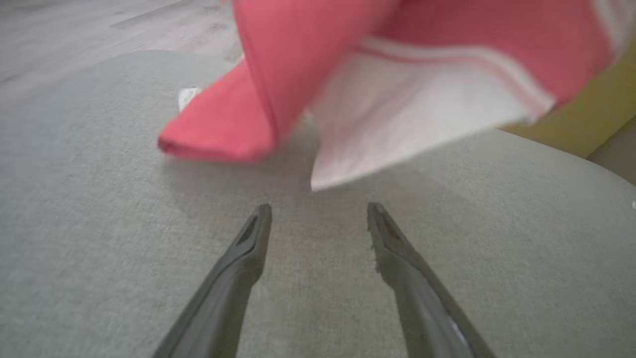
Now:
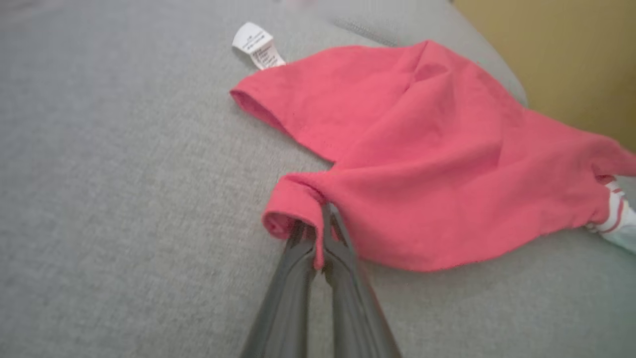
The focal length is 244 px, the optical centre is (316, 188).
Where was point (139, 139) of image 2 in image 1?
[99, 204]
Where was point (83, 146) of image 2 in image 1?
[54, 216]
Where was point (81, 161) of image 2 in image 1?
[53, 228]
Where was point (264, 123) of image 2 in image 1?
[205, 175]
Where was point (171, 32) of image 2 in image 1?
[128, 106]
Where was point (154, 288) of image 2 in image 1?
[112, 321]
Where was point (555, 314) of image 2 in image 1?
[470, 302]
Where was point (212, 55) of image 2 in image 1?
[163, 122]
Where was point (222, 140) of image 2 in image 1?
[168, 195]
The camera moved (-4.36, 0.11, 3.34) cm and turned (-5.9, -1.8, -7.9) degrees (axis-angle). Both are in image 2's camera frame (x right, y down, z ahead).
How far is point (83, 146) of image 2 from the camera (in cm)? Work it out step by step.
In image 1: (54, 216)
Lens distortion: too large to triangulate
Estimated depth ≈ 11.8 cm
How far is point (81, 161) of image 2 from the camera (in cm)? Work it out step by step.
In image 1: (53, 228)
Lens distortion: too large to triangulate
Estimated depth ≈ 11.3 cm
